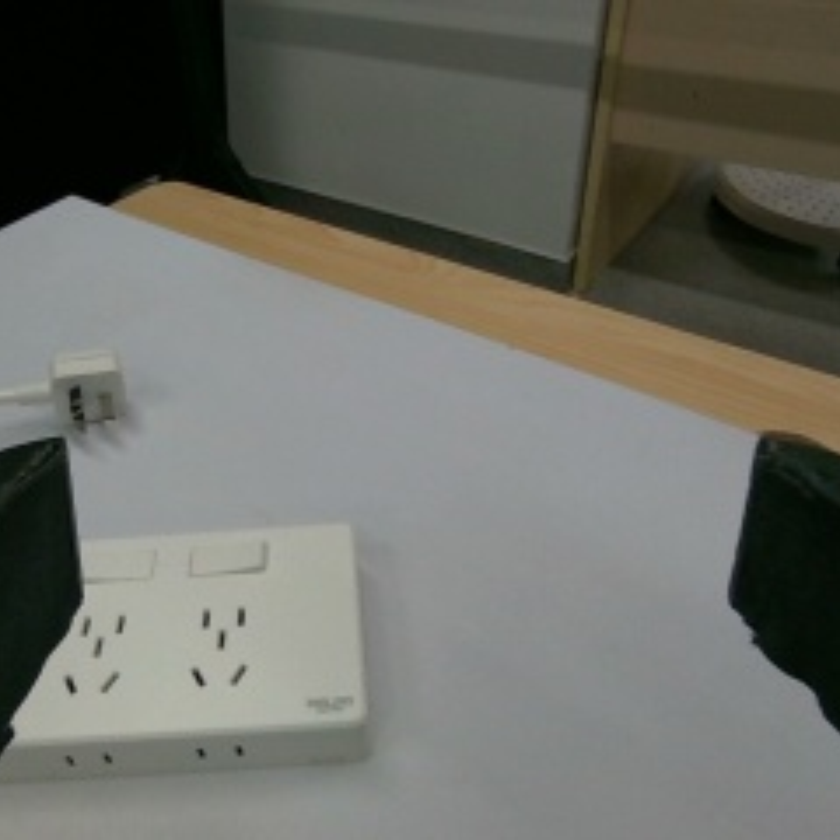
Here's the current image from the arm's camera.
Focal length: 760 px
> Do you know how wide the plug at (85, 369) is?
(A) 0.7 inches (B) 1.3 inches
B
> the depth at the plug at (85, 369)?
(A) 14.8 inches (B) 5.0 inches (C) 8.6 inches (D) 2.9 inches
A
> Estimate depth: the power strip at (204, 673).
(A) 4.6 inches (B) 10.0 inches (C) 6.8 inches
B
